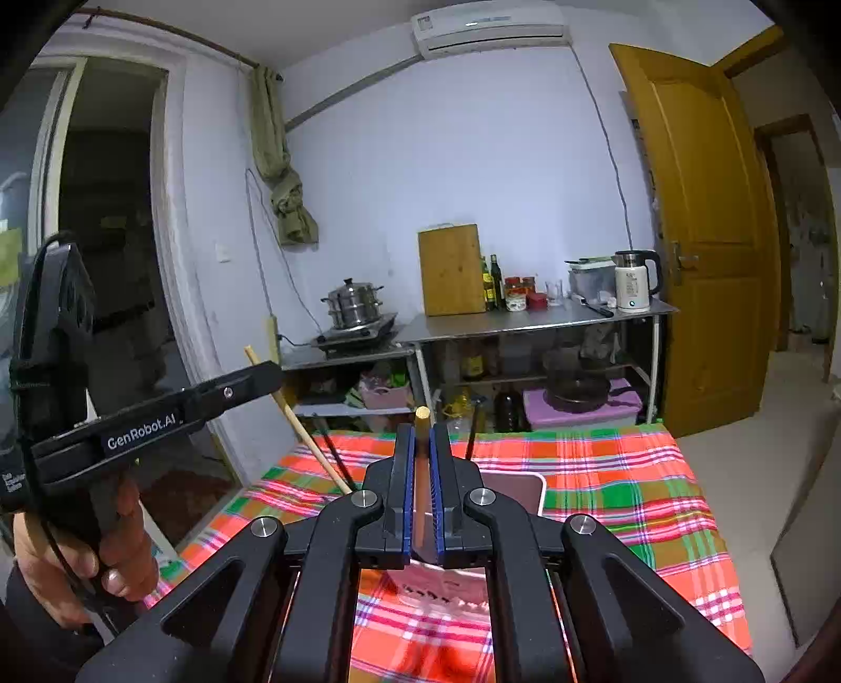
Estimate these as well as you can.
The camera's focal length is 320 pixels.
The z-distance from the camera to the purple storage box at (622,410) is 45.3 in.
